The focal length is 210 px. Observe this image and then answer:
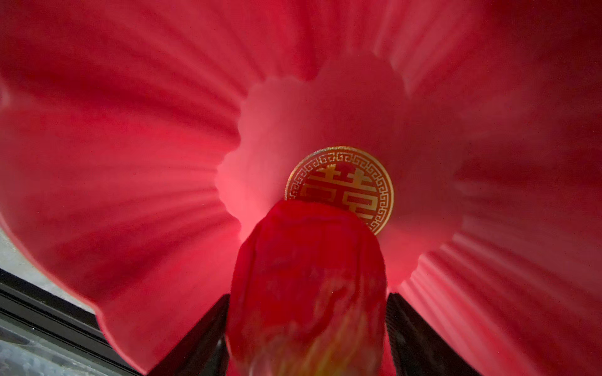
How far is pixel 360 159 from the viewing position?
0.362 ft

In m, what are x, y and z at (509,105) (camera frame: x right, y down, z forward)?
(0.080, -0.030, 0.083)

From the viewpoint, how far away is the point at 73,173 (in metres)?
0.085

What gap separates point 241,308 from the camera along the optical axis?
0.244ft

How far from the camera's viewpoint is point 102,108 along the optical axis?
3.20 inches

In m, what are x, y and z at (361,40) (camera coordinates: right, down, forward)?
(0.023, -0.057, 0.088)

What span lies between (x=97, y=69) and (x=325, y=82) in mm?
86

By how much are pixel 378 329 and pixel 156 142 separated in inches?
4.70

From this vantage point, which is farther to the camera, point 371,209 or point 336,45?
point 371,209

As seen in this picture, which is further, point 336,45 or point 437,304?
point 437,304

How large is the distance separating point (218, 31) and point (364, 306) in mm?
112

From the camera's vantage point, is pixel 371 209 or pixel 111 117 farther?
pixel 371 209

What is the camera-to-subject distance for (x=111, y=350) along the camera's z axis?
0.669ft

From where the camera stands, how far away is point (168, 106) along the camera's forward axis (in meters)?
0.094

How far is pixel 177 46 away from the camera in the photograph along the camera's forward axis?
0.272ft

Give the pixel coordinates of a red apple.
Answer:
(309, 276)

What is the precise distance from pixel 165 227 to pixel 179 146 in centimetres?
4.4

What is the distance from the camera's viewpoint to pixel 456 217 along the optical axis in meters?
0.114
